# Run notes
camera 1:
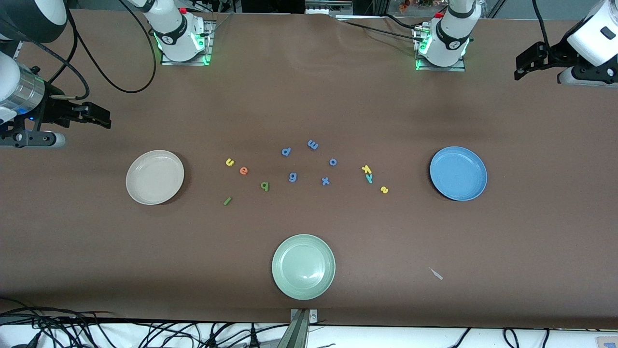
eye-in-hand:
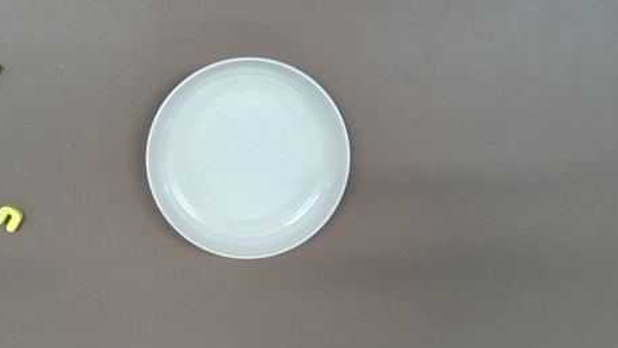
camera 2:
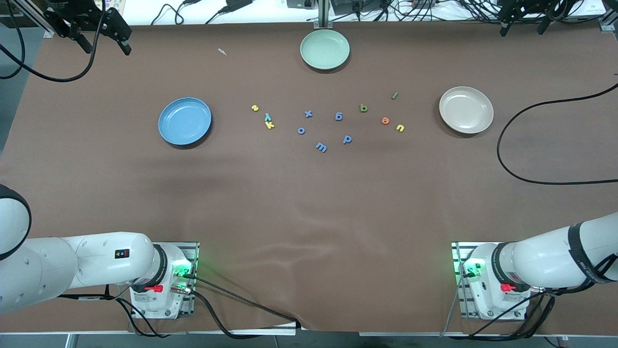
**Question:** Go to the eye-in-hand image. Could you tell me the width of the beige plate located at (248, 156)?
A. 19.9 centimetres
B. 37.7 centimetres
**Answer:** A.

